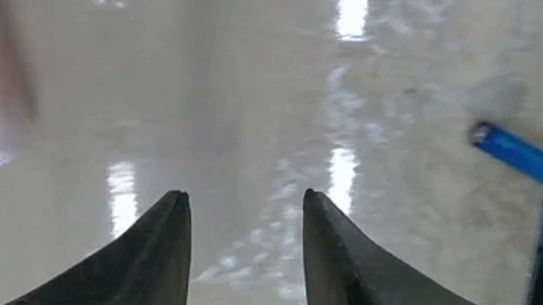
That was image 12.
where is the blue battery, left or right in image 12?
right
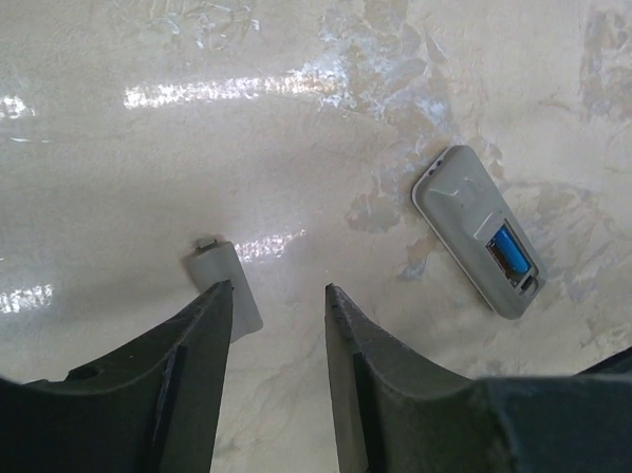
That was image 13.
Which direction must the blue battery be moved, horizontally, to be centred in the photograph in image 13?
left
